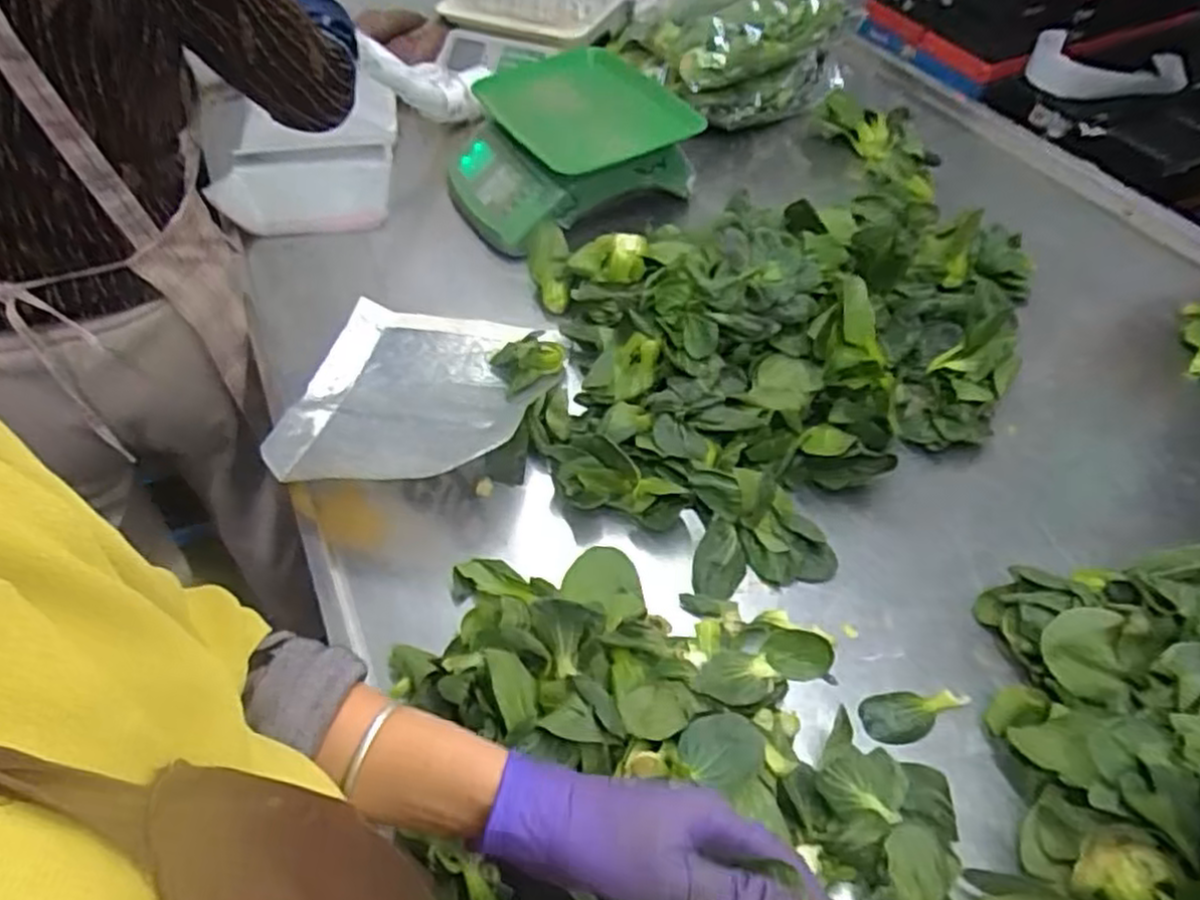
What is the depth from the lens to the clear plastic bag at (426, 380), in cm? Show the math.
Opposite edges: (264, 457), (552, 380)
Actual span across the line of sight ~ 31.8 cm
Span in the image = sqrt((552 - 264)**2 + (457 - 380)**2) = 298 px
Focal length ~ 760 px
Distance = focal length * actual span / span in the image = 760 * 31.8 / 298 = 81.1 cm
